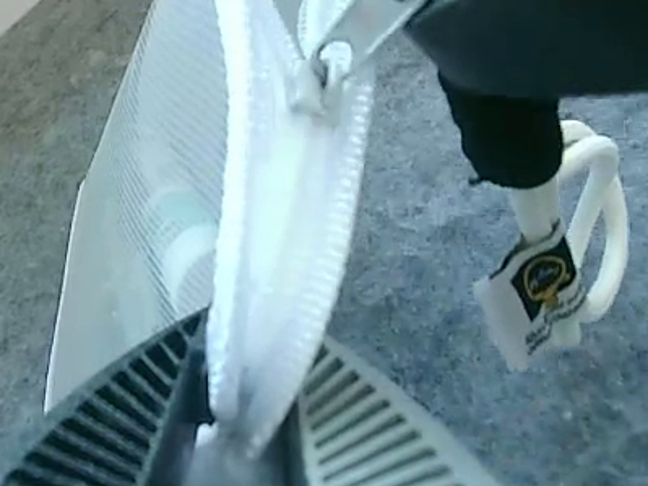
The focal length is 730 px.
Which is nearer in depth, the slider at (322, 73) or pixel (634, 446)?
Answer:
The slider at (322, 73).
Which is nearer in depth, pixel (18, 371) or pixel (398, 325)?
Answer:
Pixel (398, 325).
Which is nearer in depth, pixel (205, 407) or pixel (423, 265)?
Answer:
Pixel (205, 407).
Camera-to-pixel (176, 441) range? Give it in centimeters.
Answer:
10.3cm.
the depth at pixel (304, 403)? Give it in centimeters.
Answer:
10.5cm.
